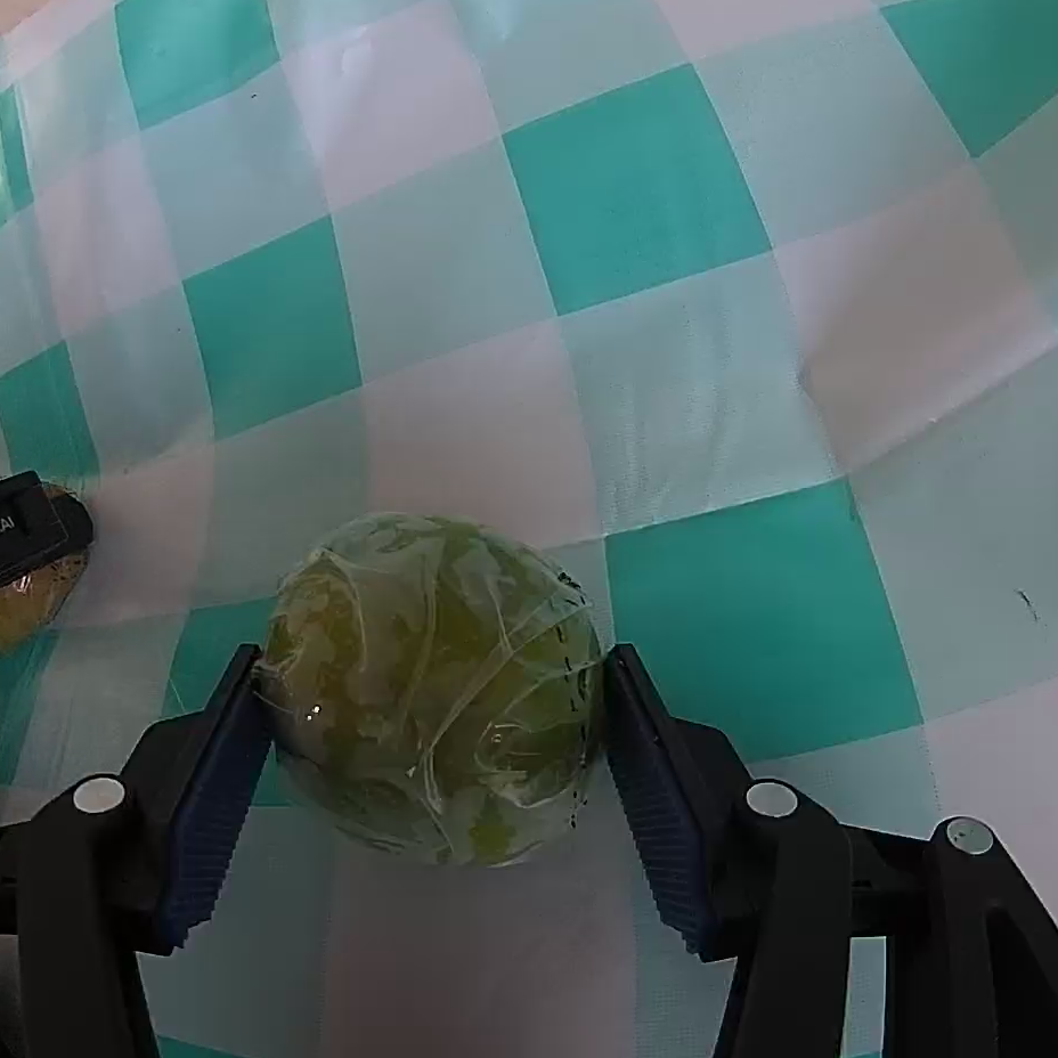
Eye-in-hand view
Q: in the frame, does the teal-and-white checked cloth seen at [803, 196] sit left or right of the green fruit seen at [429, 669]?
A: Right.
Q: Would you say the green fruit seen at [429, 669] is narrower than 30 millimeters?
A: No.
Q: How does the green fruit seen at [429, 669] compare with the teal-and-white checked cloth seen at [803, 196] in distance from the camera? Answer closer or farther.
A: Closer.
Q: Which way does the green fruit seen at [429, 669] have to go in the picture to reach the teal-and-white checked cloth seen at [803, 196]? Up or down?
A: Up.
